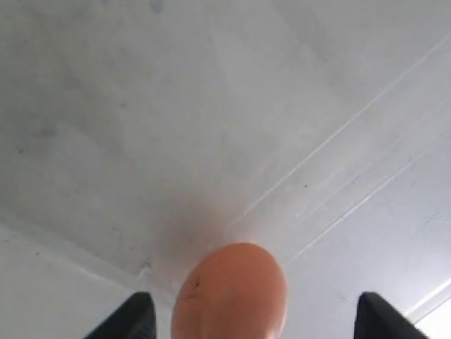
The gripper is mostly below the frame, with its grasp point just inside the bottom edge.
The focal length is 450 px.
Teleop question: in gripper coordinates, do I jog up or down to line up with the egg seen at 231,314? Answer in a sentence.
In the gripper frame, pointing straight at the egg seen at 231,314 requires the gripper to move down.

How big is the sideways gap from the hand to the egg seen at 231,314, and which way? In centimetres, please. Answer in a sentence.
Taken left-right from the claw, the egg seen at 231,314 is located 1.0 centimetres to the left.

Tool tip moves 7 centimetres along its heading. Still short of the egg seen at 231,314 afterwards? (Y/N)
N.

